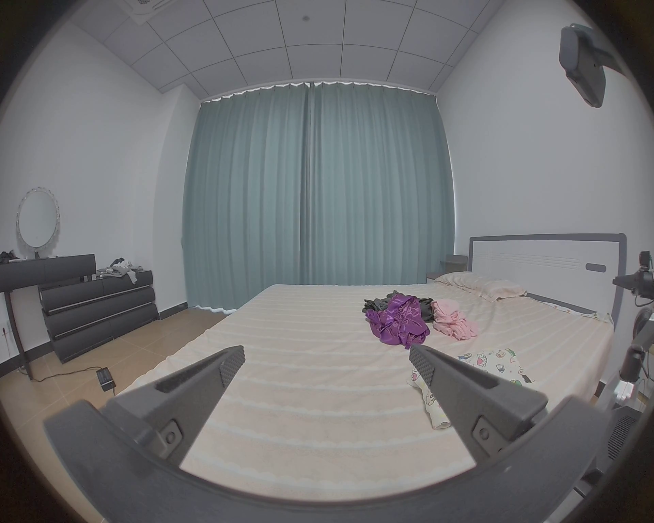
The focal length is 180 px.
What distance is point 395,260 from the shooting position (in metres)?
1.83

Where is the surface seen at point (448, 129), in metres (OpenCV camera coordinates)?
(1.545, -1.666, 1.615)

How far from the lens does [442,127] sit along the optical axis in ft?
5.54

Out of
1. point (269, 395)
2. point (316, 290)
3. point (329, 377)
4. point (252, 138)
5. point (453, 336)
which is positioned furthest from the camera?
point (252, 138)

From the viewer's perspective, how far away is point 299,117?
1.70 m

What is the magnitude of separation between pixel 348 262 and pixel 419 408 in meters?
1.58

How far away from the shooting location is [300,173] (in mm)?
1756

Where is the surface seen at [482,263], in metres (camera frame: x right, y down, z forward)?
(1.493, 0.021, 1.338)

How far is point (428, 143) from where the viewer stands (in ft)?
5.63

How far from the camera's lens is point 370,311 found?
0.78 m

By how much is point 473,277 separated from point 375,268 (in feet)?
3.12

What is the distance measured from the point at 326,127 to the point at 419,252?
1.77 metres

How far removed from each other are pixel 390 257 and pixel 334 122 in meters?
1.67

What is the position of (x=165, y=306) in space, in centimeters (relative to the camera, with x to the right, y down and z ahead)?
(-181.7, 50.7, 153.5)

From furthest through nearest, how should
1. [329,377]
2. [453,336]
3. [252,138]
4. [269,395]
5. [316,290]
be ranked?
[252,138]
[316,290]
[453,336]
[329,377]
[269,395]

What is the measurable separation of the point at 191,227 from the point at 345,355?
7.377ft

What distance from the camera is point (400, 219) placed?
178.8 centimetres

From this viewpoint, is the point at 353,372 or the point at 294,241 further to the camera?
the point at 294,241

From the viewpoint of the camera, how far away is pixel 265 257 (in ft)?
6.08

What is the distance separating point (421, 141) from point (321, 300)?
7.082ft

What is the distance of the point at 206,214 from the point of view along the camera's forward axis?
71.11 inches

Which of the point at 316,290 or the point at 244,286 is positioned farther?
the point at 244,286

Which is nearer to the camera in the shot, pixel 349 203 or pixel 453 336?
pixel 453 336
